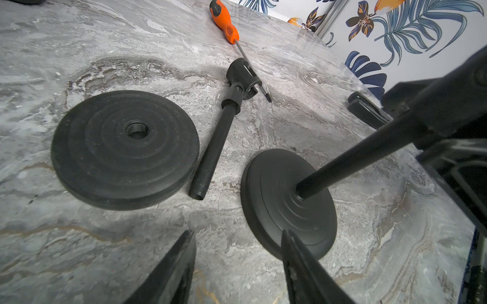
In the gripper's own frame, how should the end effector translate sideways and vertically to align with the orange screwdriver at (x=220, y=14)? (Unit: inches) left 1.5 in / up 5.9 in
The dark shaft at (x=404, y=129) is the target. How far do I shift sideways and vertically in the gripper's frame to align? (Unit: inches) right 3.6 in / up 2.0 in
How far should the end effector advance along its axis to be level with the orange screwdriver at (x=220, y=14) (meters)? around 0.348 m
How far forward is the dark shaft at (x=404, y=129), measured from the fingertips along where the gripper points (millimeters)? around 25 mm
